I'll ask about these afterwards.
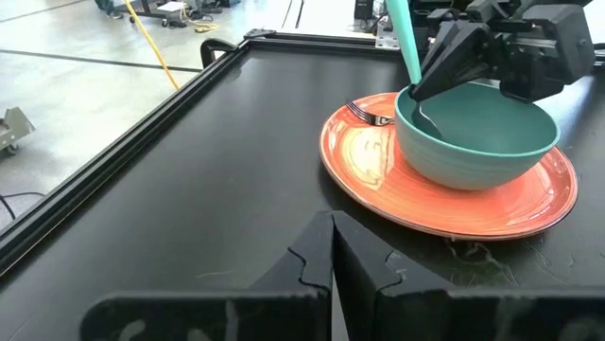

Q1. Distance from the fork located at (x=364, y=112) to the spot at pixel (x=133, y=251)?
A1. roughly 0.307 m

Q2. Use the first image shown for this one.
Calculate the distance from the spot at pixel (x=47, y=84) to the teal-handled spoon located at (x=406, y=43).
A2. roughly 3.001 m

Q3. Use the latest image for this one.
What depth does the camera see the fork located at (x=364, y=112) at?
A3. roughly 0.406 m

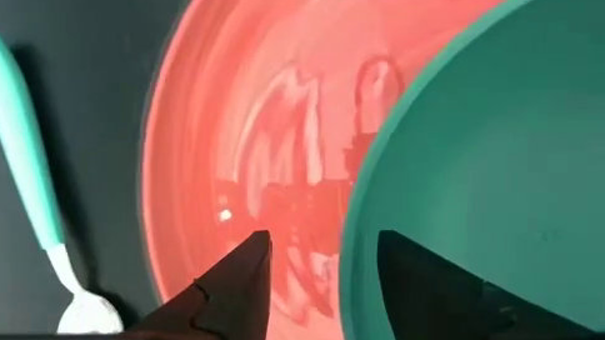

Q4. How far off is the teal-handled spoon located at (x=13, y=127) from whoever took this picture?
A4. roughly 0.180 m

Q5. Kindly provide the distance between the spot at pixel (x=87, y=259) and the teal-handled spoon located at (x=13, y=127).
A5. roughly 0.069 m

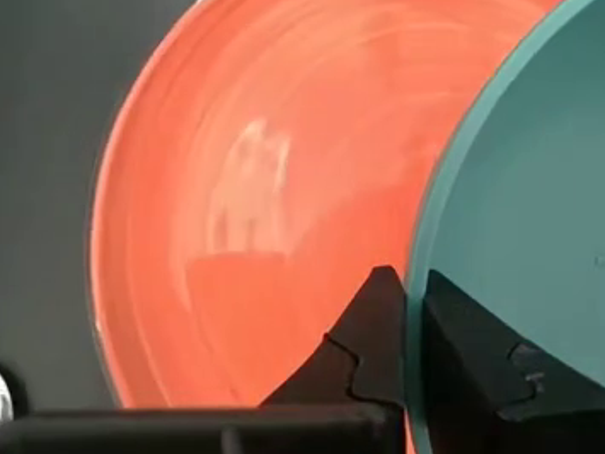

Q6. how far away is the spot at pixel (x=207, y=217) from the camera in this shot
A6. roughly 0.202 m

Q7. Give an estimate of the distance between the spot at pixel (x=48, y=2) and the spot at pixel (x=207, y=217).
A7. roughly 0.104 m

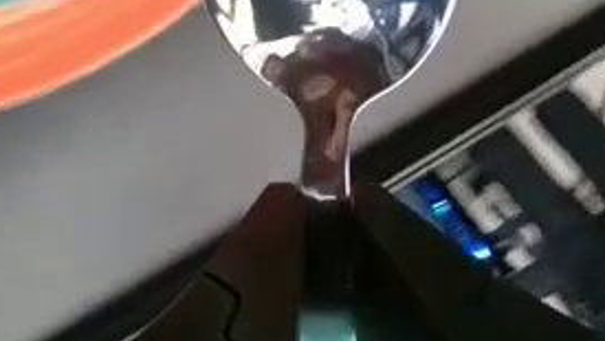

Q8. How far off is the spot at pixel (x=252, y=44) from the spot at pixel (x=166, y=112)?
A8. roughly 0.237 m

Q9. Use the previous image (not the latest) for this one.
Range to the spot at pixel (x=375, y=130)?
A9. roughly 0.217 m

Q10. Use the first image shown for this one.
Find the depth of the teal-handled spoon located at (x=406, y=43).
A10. roughly 0.280 m

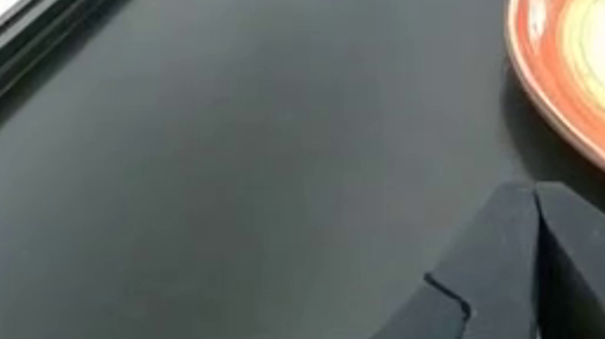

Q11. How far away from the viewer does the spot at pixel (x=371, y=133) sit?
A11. roughly 0.340 m

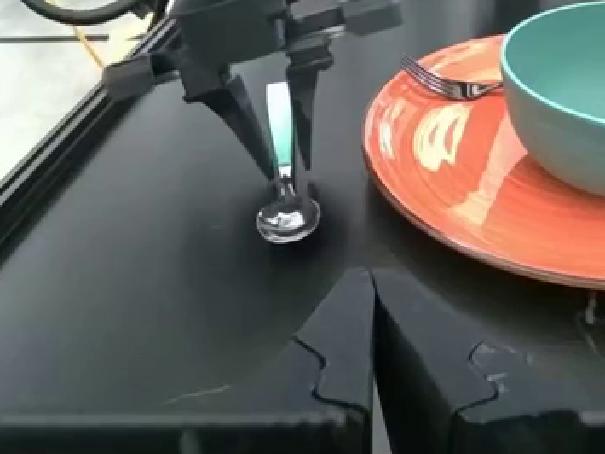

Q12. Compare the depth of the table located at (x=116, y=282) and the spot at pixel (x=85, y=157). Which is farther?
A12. the spot at pixel (x=85, y=157)

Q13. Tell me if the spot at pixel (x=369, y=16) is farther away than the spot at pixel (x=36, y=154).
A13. nope

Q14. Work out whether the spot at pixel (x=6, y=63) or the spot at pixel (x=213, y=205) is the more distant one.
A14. the spot at pixel (x=6, y=63)

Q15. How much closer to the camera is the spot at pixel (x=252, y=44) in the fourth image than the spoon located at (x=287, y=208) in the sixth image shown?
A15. 0.236 m

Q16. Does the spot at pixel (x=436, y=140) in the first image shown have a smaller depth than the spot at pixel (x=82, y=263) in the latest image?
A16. yep

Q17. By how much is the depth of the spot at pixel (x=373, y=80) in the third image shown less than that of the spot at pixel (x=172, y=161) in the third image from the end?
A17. 0.154 m

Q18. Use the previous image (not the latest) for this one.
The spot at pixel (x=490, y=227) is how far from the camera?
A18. roughly 0.087 m

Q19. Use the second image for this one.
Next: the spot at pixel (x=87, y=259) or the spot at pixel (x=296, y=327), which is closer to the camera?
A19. the spot at pixel (x=296, y=327)

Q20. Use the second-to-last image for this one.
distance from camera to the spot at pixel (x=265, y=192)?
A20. roughly 0.325 m

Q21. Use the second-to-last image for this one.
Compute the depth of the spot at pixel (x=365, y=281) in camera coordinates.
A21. roughly 0.284 m

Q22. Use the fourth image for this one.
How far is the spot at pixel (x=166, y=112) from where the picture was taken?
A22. roughly 0.334 m

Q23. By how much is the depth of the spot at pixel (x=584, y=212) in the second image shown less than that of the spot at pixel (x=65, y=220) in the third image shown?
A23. 0.071 m

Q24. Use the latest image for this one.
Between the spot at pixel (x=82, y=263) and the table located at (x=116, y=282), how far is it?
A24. roughly 0.033 m

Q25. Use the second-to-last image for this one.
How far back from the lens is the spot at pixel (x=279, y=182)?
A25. roughly 0.327 m

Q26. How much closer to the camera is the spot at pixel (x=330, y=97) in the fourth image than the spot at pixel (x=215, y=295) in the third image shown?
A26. 0.096 m

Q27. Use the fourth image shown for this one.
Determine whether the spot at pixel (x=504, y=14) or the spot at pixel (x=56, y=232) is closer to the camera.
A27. the spot at pixel (x=56, y=232)

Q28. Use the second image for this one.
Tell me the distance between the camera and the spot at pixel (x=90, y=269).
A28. roughly 0.189 m

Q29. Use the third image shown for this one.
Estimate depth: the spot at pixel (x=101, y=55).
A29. roughly 0.216 m

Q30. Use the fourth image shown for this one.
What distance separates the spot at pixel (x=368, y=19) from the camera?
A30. roughly 0.105 m

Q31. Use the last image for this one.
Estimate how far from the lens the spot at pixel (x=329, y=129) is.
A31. roughly 0.414 m

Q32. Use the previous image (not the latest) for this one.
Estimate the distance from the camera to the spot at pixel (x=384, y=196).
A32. roughly 0.311 m

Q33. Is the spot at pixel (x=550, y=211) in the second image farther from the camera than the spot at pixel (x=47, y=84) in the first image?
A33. nope

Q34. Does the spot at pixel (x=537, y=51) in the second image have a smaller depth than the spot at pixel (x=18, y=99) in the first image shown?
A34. yep

